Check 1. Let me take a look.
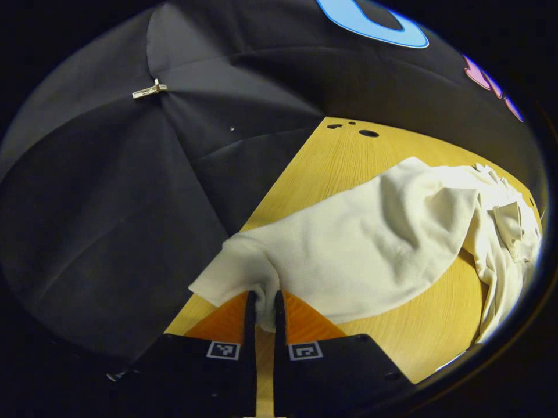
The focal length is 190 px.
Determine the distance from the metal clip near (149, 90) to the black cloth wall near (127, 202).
34.4 cm.

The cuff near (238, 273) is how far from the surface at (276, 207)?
12.2 cm.

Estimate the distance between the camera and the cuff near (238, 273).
15.1 cm.

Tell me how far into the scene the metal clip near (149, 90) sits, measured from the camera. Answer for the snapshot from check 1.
29.7 cm.

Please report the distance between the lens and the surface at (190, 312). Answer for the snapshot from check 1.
13.9 cm.

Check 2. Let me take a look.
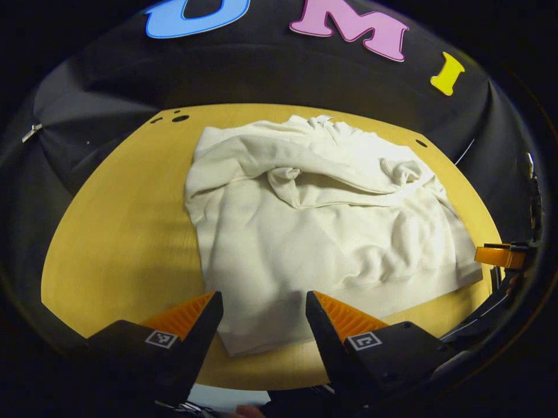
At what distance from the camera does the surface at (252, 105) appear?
53.0 cm.

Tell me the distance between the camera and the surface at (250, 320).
13.1 cm.

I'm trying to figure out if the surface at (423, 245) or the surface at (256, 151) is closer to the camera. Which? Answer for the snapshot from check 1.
The surface at (423, 245).

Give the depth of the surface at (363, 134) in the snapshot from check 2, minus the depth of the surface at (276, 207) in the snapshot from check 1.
15.9 cm.

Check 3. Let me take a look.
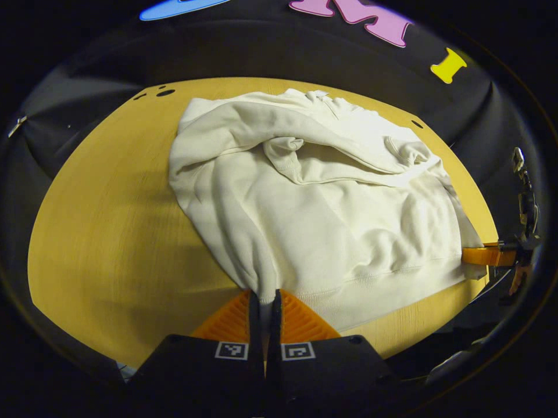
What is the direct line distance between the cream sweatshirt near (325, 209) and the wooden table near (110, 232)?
22.3 cm.

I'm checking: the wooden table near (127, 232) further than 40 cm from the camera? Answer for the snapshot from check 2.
Nope.

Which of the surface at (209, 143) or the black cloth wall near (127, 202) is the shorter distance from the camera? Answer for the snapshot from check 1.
The black cloth wall near (127, 202).

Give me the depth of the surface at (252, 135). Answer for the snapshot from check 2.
23.3 cm.

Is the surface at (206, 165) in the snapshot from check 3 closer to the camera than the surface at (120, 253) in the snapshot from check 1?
Yep.

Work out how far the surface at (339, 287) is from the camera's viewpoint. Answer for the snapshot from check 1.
14.3 cm.

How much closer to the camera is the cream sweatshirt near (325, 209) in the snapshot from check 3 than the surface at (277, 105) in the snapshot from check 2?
37.5 cm.

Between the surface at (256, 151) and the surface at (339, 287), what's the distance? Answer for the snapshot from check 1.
51.6 cm.

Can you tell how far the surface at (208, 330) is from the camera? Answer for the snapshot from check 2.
8.8 cm.

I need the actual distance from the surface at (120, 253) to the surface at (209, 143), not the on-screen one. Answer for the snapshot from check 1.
44.1 cm.

